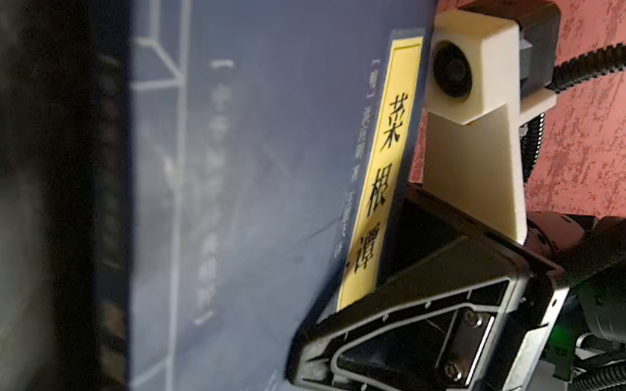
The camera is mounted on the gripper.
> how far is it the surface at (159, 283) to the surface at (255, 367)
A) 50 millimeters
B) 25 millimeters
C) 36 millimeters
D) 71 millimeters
A
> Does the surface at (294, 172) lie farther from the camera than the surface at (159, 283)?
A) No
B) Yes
B
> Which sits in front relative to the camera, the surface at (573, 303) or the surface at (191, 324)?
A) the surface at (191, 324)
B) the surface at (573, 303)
A
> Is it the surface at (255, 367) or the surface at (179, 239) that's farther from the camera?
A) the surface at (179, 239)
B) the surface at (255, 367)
B
